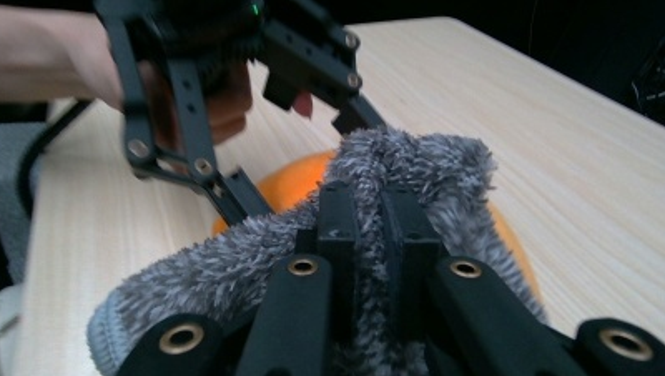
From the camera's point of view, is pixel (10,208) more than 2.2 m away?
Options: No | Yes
No
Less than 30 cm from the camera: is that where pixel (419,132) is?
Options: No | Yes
No
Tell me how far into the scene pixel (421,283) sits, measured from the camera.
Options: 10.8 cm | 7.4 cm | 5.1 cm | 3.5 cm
7.4 cm
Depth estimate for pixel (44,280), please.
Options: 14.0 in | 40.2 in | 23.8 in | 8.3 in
8.3 in
